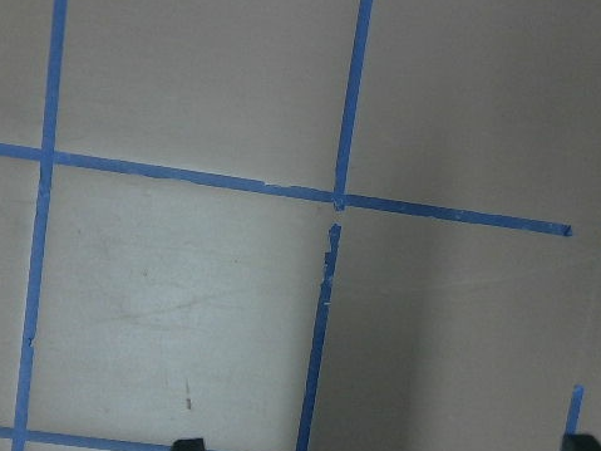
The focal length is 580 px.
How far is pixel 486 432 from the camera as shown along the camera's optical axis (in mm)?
510

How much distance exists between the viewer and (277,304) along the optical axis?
0.497 m

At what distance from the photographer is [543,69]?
0.480 metres

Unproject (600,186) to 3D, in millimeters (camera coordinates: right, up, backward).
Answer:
(259, 34, -490)

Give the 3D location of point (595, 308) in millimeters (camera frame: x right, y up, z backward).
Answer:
(261, -73, -500)

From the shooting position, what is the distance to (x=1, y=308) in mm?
496

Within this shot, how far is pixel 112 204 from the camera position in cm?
48.8

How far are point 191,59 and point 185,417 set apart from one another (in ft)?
0.987

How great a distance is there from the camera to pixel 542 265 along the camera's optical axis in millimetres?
496

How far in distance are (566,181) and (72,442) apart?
0.481 metres

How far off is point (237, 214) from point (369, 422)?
0.216 meters

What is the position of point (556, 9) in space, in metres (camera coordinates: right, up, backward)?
(0.212, 0.179, -0.475)

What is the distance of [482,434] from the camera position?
510mm

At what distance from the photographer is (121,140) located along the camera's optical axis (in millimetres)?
483

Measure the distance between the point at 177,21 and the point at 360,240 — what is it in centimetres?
23.0

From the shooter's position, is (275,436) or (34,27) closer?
(34,27)

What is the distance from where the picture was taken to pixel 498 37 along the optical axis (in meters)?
0.477

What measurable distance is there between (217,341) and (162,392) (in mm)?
65

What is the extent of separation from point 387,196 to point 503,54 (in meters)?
0.152
